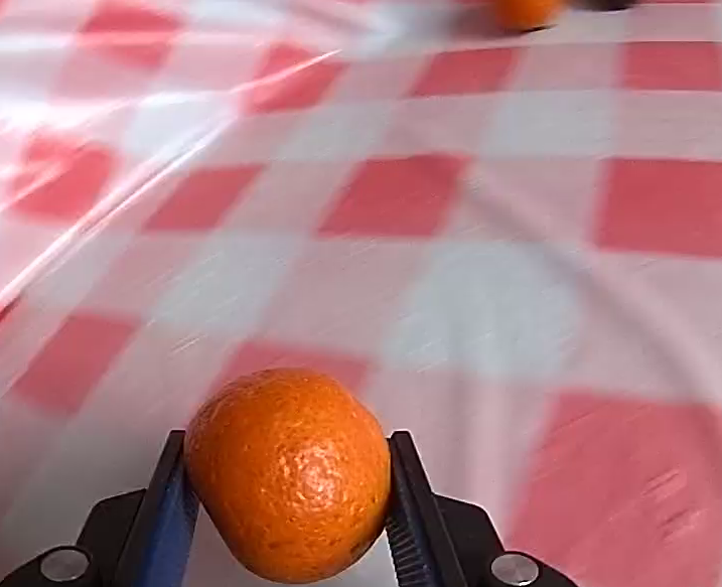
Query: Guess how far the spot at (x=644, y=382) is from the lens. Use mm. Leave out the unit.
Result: 160
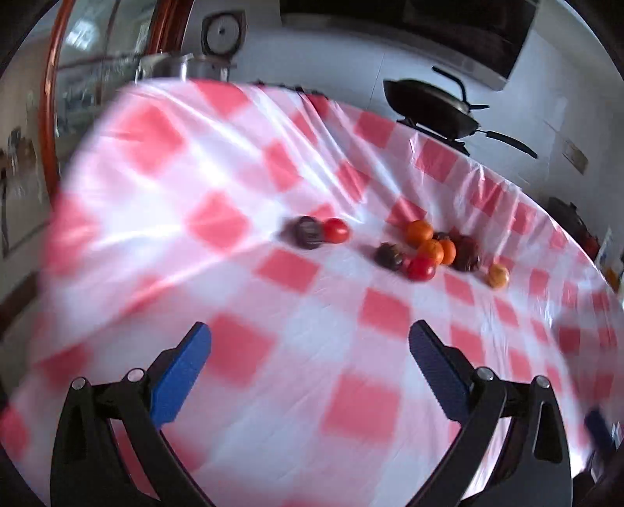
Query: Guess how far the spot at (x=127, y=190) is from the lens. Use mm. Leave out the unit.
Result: 148
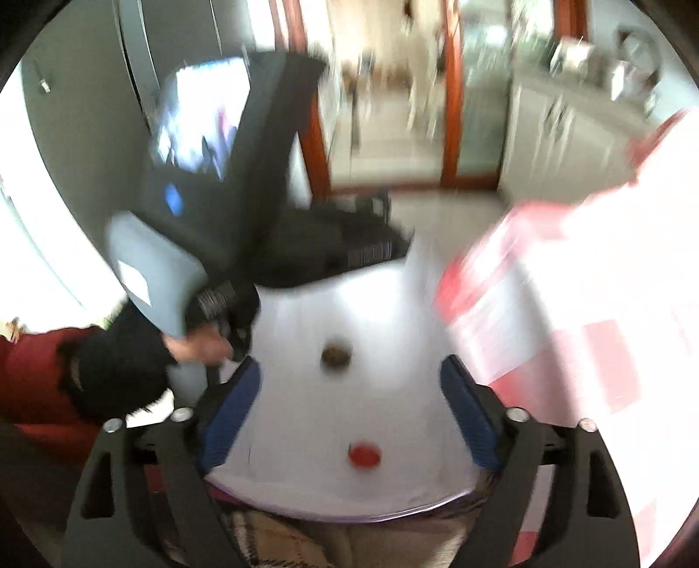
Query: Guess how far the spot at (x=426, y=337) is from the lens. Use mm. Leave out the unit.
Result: 403
